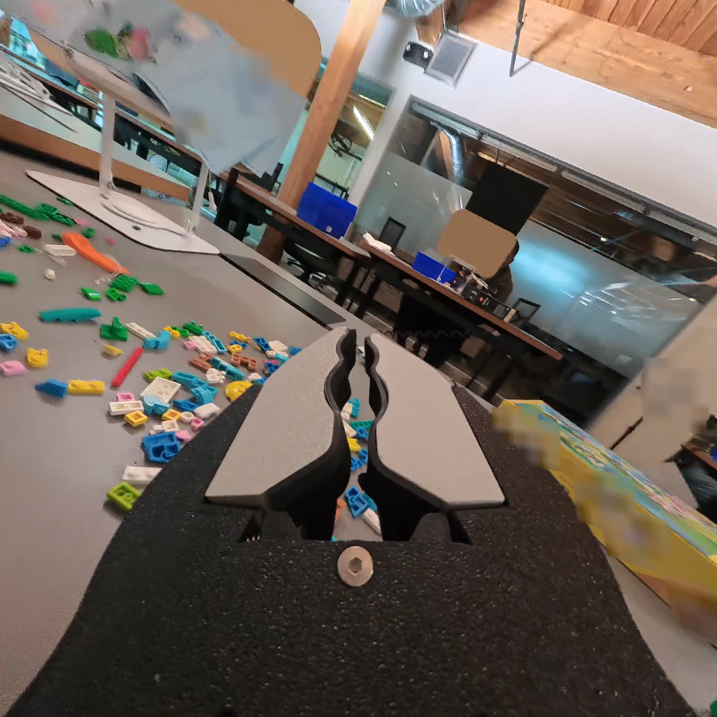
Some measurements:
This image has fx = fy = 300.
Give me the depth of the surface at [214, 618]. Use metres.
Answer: 0.043 metres.
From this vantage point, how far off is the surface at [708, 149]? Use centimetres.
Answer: 268.0 centimetres.
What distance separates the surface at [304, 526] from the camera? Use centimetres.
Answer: 16.2 centimetres.
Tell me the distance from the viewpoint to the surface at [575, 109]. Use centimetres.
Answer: 295.0 centimetres.
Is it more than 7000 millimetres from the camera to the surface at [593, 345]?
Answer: No.
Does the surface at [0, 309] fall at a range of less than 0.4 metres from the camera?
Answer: Yes.
